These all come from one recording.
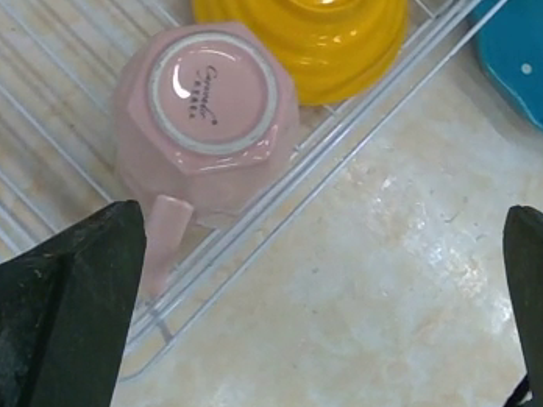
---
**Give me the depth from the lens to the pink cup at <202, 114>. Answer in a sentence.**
The range from the camera to the pink cup at <202, 114> is 25 cm.

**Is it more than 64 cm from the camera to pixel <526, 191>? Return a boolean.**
false

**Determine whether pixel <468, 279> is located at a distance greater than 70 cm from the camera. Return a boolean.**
false

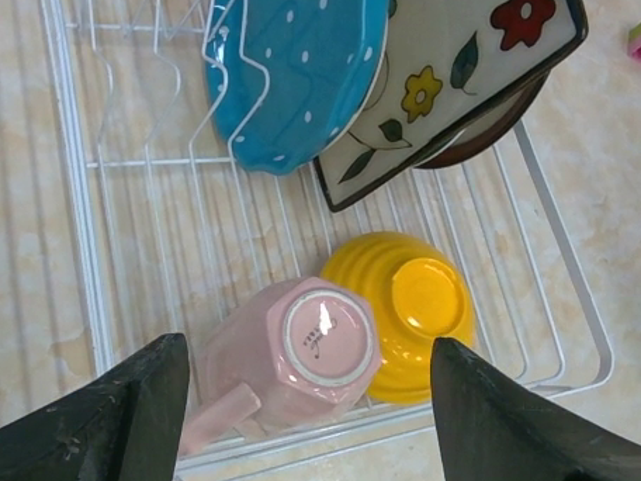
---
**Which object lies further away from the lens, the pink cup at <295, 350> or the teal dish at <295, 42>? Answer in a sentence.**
Between the teal dish at <295, 42> and the pink cup at <295, 350>, the one that lies farther from the camera is the teal dish.

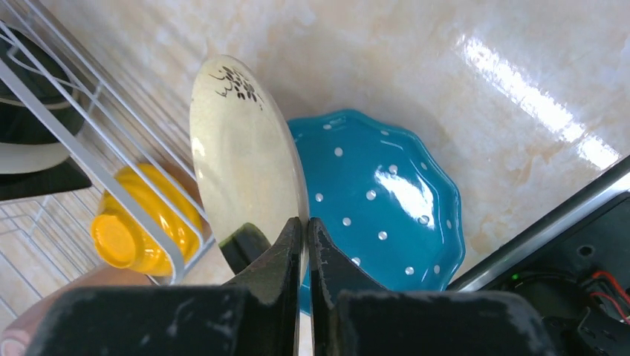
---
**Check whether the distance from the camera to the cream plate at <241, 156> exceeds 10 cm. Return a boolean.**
true

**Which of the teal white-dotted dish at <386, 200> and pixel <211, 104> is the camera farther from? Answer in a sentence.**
Between pixel <211, 104> and the teal white-dotted dish at <386, 200>, the one that lies farther from the camera is the teal white-dotted dish at <386, 200>.

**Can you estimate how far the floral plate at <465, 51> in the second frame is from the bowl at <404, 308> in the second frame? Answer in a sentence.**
The actual distance between the bowl at <404, 308> in the second frame and the floral plate at <465, 51> in the second frame is close to 16 cm.

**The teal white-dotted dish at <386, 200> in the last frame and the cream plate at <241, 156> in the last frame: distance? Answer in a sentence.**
Between the teal white-dotted dish at <386, 200> in the last frame and the cream plate at <241, 156> in the last frame, the distance is 13 cm.

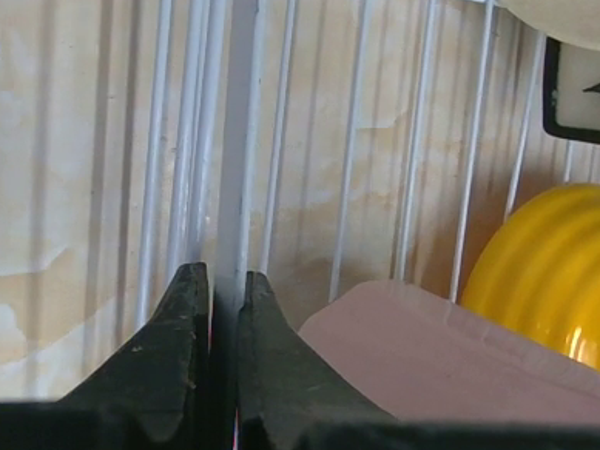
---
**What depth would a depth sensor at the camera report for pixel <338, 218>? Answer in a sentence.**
Judging by eye, pixel <338, 218> is 27 cm from the camera.

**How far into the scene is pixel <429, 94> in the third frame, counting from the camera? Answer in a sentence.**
Along the camera's viewing axis, pixel <429, 94> in the third frame is 25 cm out.

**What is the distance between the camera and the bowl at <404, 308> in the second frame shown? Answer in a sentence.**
The bowl at <404, 308> in the second frame shown appears at a camera distance of 39 cm.

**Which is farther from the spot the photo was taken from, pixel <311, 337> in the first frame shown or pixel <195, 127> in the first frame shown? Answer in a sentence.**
Of the two, pixel <311, 337> in the first frame shown and pixel <195, 127> in the first frame shown, the farther is pixel <311, 337> in the first frame shown.

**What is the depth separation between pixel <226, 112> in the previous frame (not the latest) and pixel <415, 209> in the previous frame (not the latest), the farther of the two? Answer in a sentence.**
Pixel <415, 209> in the previous frame (not the latest) sits deeper in the scene than pixel <226, 112> in the previous frame (not the latest), by 6 cm.

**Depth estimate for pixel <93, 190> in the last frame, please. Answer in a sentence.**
The camera sees pixel <93, 190> in the last frame at a depth of 22 cm.

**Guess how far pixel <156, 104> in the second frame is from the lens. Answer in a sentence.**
The camera is separated from pixel <156, 104> in the second frame by 46 cm.

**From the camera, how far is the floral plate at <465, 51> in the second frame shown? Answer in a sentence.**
The floral plate at <465, 51> in the second frame shown lies at roughly 36 cm from the camera.

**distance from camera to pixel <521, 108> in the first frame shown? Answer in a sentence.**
The range from the camera to pixel <521, 108> in the first frame shown is 39 cm.

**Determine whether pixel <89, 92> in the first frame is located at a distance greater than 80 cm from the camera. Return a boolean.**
false

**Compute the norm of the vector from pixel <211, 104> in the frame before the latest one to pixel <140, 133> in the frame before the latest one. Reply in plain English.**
Straight-line distance, pixel <211, 104> in the frame before the latest one to pixel <140, 133> in the frame before the latest one: 19 cm.

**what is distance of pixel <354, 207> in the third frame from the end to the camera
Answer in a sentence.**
Measured from the camera, pixel <354, 207> in the third frame from the end is 49 cm away.

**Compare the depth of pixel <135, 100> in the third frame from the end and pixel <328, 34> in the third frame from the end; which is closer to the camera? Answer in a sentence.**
Of pixel <135, 100> in the third frame from the end and pixel <328, 34> in the third frame from the end, nearest the camera position is pixel <328, 34> in the third frame from the end.

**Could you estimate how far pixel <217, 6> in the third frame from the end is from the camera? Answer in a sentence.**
The camera is separated from pixel <217, 6> in the third frame from the end by 46 cm.

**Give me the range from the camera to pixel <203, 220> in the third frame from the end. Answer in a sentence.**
The z-distance from the camera to pixel <203, 220> in the third frame from the end is 44 cm.

